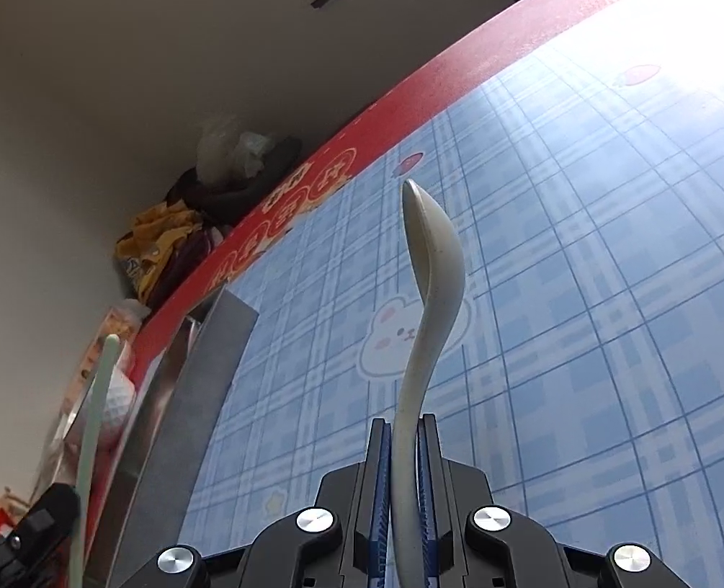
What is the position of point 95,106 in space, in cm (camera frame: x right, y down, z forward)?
(-93.2, -66.1, 124.5)

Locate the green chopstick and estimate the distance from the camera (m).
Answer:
(96, 405), 0.178 m

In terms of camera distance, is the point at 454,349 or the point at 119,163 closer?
the point at 454,349

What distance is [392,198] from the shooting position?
12.14 inches

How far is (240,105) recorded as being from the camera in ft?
4.10

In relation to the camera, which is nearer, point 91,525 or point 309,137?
point 91,525

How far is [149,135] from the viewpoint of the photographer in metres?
1.32

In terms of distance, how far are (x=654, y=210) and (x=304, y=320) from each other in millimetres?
218

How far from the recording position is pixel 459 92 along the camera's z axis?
35.4cm

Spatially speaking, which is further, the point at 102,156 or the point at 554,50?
the point at 102,156

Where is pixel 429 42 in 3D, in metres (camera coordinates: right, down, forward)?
(0.171, -0.699, 1.084)

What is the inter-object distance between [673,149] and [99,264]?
126.1 cm

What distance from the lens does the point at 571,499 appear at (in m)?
0.10

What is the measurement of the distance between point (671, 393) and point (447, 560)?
0.08 m

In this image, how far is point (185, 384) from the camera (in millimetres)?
296

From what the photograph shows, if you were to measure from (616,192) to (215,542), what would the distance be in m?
0.27

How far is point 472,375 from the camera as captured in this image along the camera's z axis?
0.16 m

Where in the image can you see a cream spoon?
(431, 282)

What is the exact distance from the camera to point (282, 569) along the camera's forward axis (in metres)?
0.06
